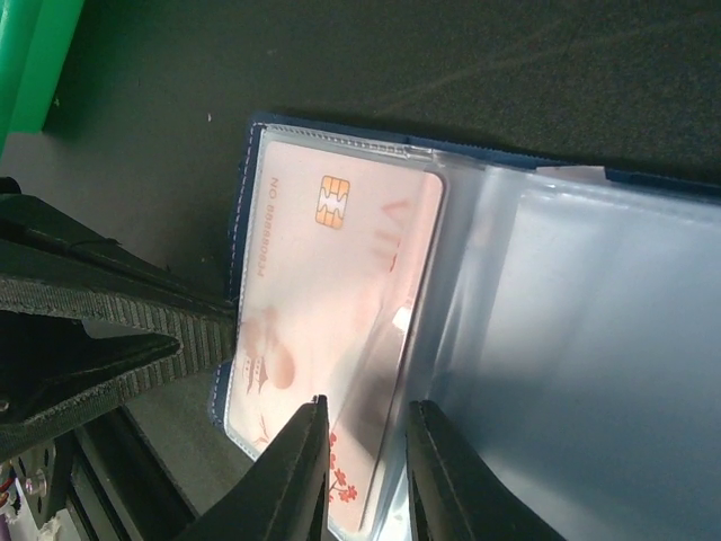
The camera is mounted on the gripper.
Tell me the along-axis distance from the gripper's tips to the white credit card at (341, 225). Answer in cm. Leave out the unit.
2.4

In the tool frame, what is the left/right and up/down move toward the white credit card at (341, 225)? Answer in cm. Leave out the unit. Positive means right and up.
(-0.6, 3.7)

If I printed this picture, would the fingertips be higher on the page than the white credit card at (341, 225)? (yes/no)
No.

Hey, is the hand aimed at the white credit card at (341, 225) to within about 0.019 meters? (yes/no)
No.

